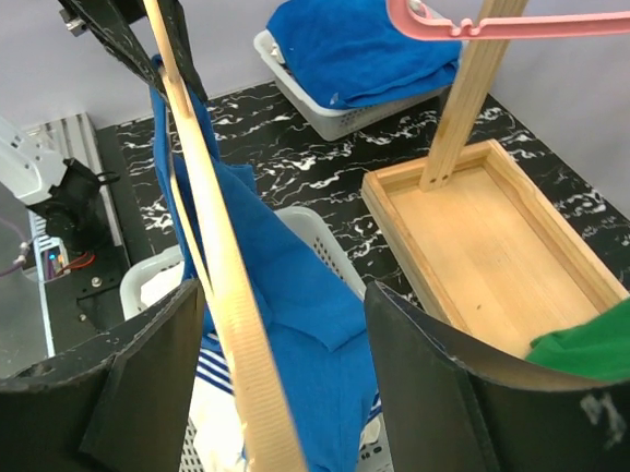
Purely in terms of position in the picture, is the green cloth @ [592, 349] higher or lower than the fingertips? In the picture, the green cloth @ [592, 349] appears lower than the fingertips.
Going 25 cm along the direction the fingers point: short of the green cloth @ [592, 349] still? No.
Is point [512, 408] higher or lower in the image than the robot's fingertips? In the image, point [512, 408] appears lower than the robot's fingertips.
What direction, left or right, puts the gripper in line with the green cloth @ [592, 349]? That's right.
